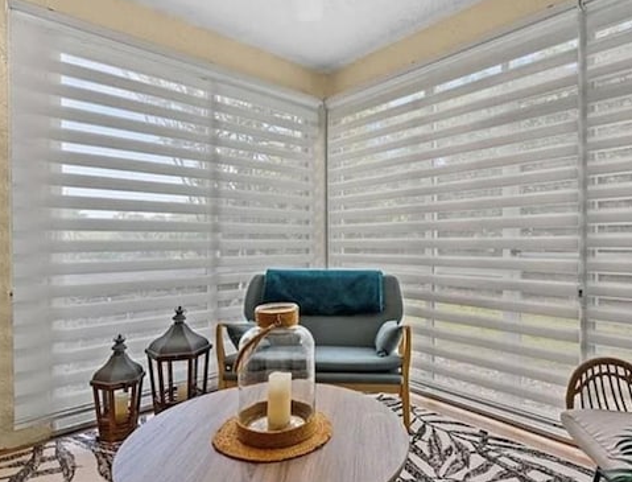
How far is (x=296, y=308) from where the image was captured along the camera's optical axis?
1.45m

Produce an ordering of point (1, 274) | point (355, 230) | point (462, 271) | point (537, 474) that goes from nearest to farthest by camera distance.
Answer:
point (537, 474) → point (1, 274) → point (462, 271) → point (355, 230)

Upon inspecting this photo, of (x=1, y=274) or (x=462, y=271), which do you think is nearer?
(x=1, y=274)

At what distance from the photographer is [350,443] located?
1.28 metres

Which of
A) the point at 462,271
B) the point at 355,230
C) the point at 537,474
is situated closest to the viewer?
the point at 537,474

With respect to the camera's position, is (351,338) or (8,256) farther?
(351,338)

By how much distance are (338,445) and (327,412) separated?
231 millimetres

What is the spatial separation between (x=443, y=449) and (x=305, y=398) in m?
1.18

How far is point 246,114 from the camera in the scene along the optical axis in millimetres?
3355

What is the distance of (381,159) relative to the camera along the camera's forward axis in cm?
336

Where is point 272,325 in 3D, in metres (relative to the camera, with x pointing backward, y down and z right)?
(-1.39, 0.26, -0.13)

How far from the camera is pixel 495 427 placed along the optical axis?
2512 millimetres

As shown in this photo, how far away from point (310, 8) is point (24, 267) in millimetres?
1975

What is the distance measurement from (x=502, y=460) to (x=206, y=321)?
6.62 feet

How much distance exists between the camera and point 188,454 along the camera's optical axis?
124cm

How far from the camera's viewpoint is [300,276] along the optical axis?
119 inches

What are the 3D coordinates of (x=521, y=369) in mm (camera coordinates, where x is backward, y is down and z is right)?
(-2465, 739, 1193)

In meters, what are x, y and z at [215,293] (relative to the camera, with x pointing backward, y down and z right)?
(-3.15, 0.37, -0.70)

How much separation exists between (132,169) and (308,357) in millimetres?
1897

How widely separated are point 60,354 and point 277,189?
71.9 inches

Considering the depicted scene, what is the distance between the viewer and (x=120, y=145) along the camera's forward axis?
2.74 metres

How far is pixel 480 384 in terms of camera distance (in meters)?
2.67

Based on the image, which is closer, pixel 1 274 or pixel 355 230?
pixel 1 274
